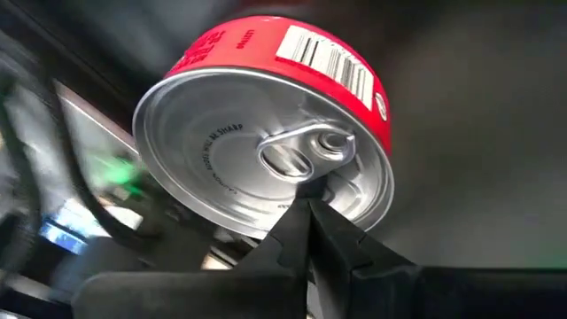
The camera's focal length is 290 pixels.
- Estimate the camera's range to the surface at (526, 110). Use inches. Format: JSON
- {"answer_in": 3.5}
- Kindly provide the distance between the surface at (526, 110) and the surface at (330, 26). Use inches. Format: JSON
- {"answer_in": 2.6}
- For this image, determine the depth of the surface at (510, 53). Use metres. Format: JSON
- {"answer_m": 0.078}
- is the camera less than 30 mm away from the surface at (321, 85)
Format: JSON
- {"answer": false}
